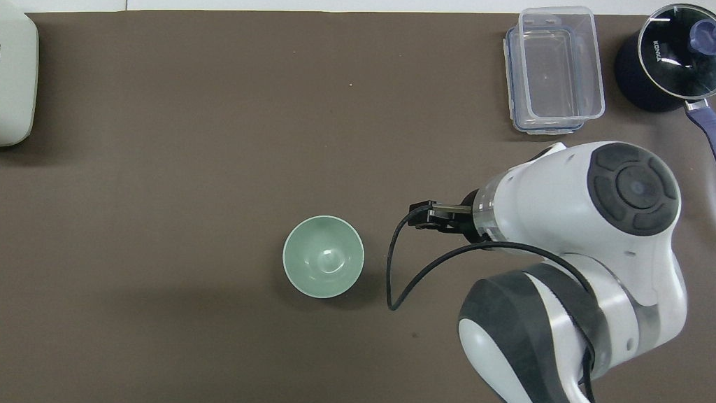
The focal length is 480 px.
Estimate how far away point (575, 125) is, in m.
0.869
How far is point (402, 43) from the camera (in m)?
0.892
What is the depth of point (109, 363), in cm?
81.7
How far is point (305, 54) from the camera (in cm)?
89.0
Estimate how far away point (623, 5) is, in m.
0.911
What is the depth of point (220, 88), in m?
0.886
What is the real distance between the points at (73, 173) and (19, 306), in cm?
25.0
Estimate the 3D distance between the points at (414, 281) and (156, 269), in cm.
45.7
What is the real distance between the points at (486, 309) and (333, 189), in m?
0.520
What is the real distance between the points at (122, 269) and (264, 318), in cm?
26.5
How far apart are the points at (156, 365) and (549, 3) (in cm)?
98.1
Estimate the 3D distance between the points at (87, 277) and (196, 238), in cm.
20.2
